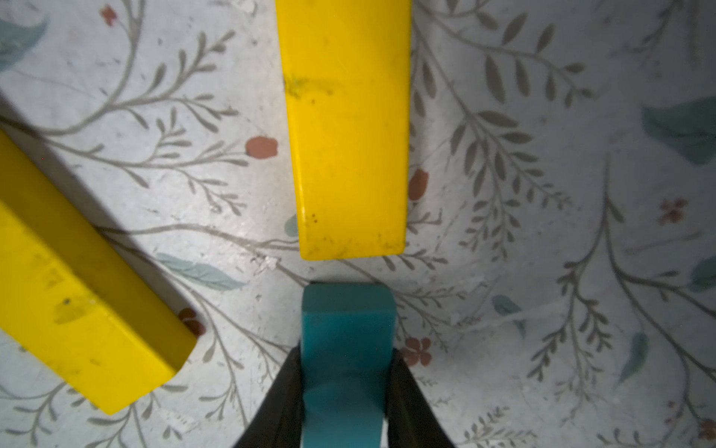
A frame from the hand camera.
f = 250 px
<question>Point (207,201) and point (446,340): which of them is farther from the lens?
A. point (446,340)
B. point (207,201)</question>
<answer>A.</answer>
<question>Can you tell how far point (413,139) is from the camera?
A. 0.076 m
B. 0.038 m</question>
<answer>A.</answer>
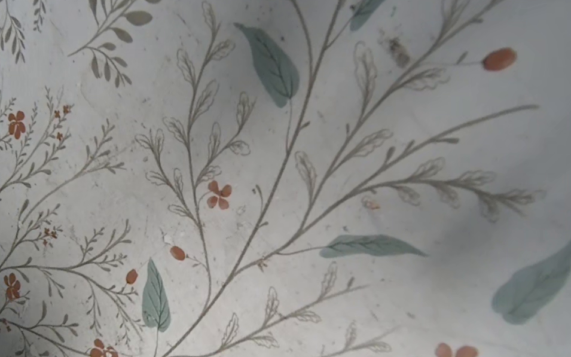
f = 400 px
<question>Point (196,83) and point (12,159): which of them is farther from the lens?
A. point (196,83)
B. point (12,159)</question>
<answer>B.</answer>
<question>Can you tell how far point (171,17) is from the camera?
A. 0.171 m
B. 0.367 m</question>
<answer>A.</answer>
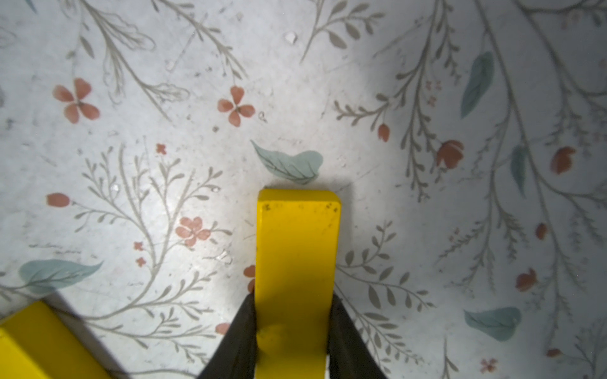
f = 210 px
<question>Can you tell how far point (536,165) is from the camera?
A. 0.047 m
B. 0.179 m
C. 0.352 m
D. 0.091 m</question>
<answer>D.</answer>
